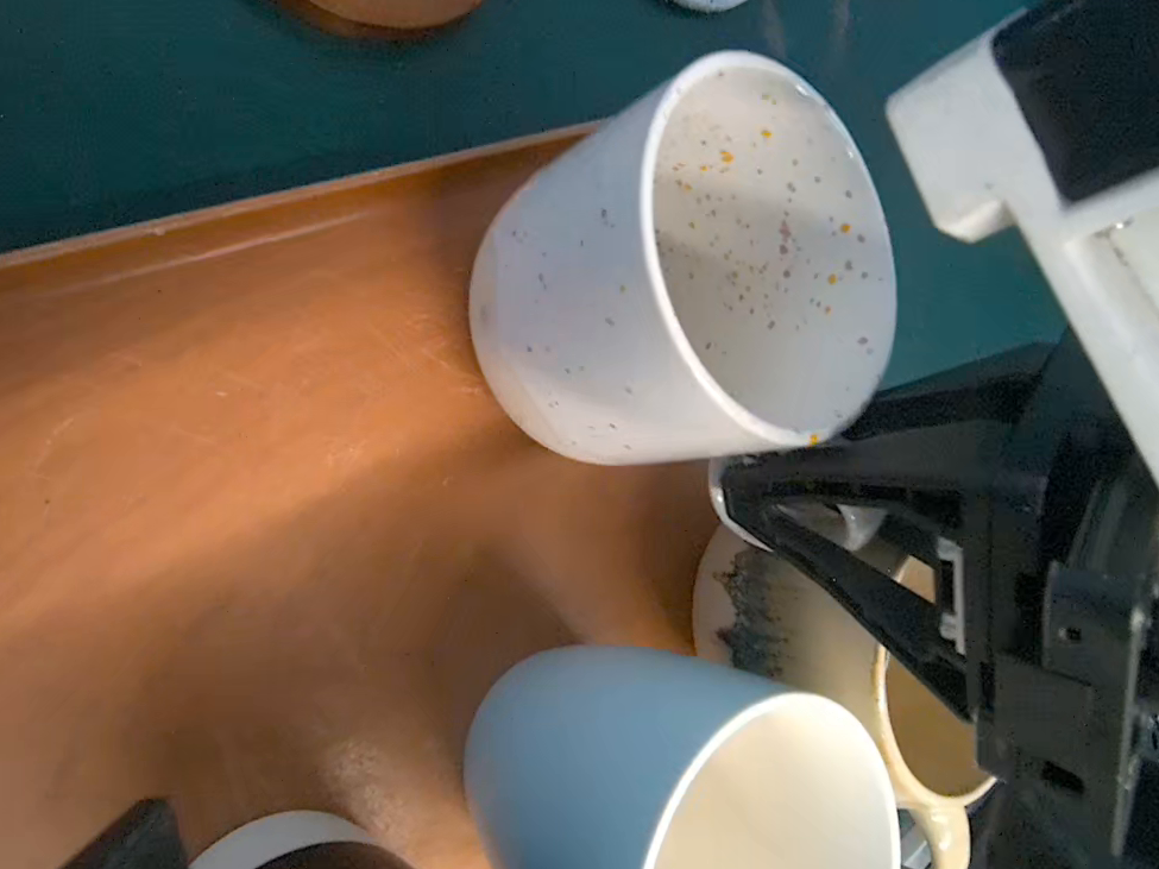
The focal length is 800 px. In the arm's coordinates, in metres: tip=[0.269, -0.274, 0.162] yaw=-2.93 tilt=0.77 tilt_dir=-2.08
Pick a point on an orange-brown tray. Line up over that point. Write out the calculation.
Orange-brown tray: at (73, 472)
Spot straight below the gripper: (278, 609)
Offset right in the picture ≈ -0.049 m
Offset up in the picture ≈ 0.036 m
Picture right, in the arm's axes = (cos(yaw), sin(yaw)) = (cos(-2.93), sin(-2.93)) = (-0.978, -0.210)
Picture up, in the arm's axes = (-sin(yaw), cos(yaw)) = (0.210, -0.978)
Move = offset right × picture right + offset up × picture up = -0.049 × (-0.978, -0.210) + 0.036 × (0.210, -0.978) = (0.055, -0.025) m
New position = tip + move = (0.269, -0.274) + (0.055, -0.025) = (0.324, -0.299) m
Distance to move = √(0.055² + (-0.025)²) = 0.060 m
Already lined up (within 0.02 m)? 0.060 ≥ 0.02, so no
